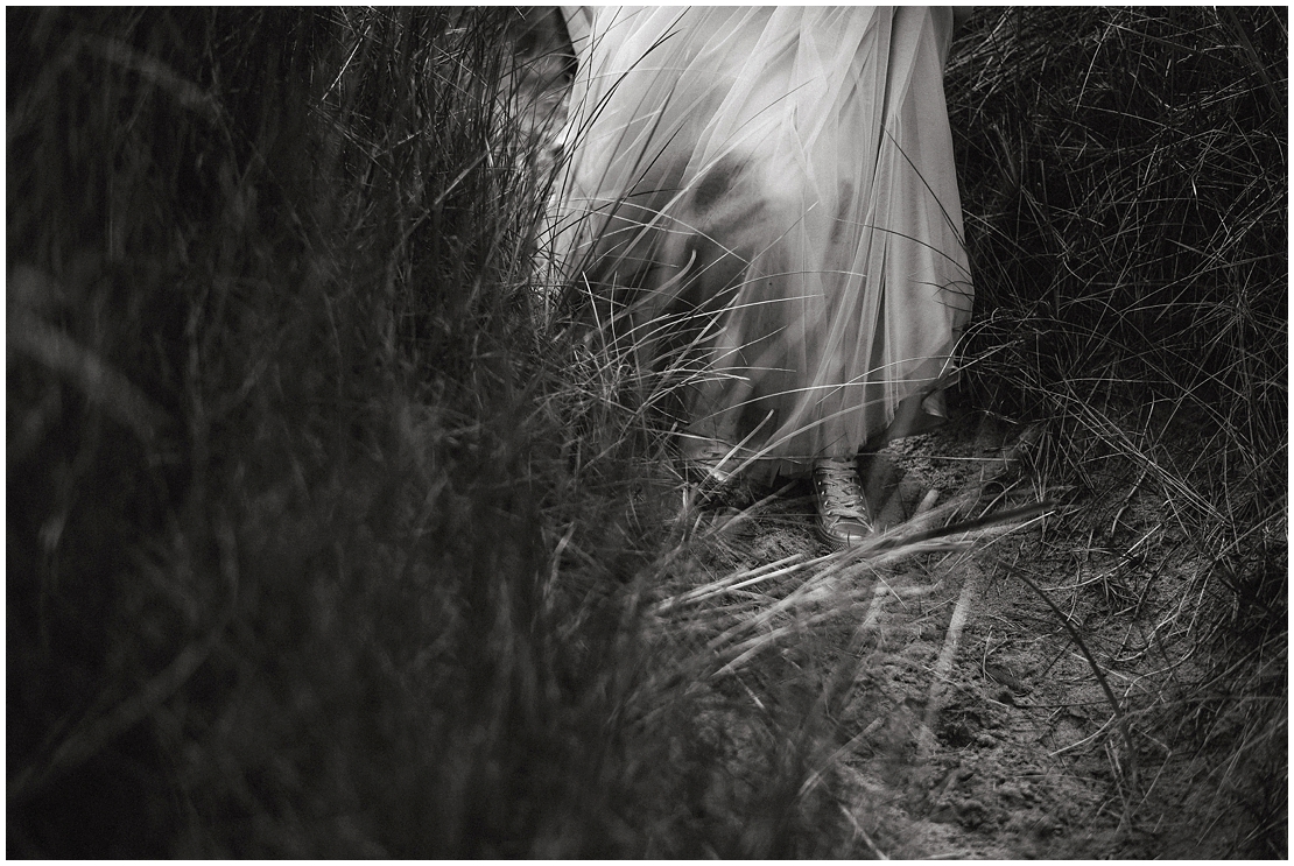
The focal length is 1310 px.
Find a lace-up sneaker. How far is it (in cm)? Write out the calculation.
Location: (838, 502)
Edge pixels: (830, 458), (848, 547)
Size in the image = sqrt((848 - 830)^2 + (547 - 458)^2) = 91 px
Physical size: about 14.0 cm
Depth = focal length * physical size / size in the image = 1310 * 14.0 / 91 = 201.5 cm
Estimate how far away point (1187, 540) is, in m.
1.959
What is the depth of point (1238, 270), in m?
1.976
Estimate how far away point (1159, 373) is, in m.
2.049
